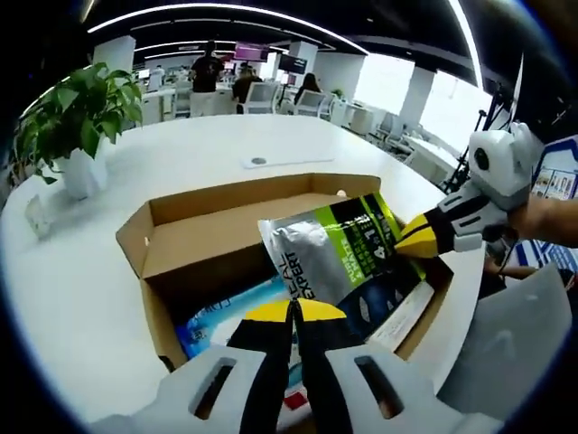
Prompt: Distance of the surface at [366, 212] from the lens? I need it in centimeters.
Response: 18.8 cm

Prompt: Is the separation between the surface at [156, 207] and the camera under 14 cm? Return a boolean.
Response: false

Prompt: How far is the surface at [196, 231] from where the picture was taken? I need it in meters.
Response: 0.198 m

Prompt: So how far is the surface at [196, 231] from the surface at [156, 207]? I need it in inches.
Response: 3.6 in

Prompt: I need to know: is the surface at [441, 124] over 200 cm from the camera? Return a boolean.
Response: true

